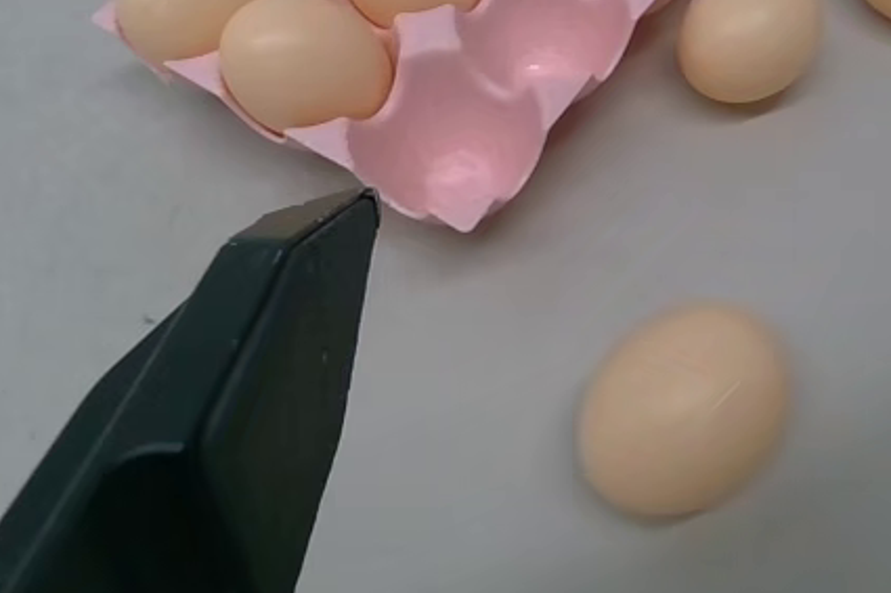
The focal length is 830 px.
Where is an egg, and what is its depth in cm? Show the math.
Location: (686, 403)
Opposite edges: (602, 495), (768, 329)
Span in pixels = √((768 − 602)² + (495 − 329)²) = 235 px
Physical span ≈ 4.6 cm
Depth = focal length × physical span ÷ span in pixels = 830 × 4.6 ÷ 235 = 16.2 cm
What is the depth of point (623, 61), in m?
0.248
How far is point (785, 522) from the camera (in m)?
0.165
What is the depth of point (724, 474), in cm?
15.8
